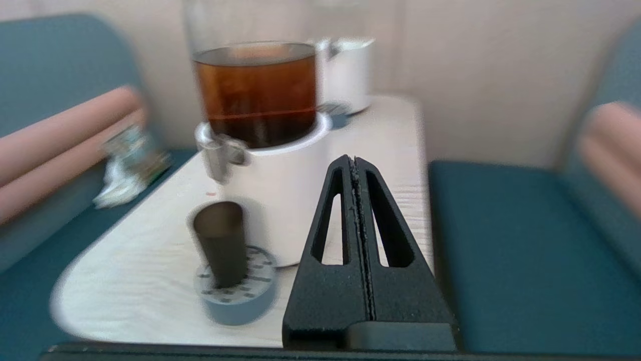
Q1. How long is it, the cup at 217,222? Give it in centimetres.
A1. 12.7

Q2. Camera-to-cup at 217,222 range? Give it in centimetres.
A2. 47.6

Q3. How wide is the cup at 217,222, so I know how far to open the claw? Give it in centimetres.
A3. 6.0

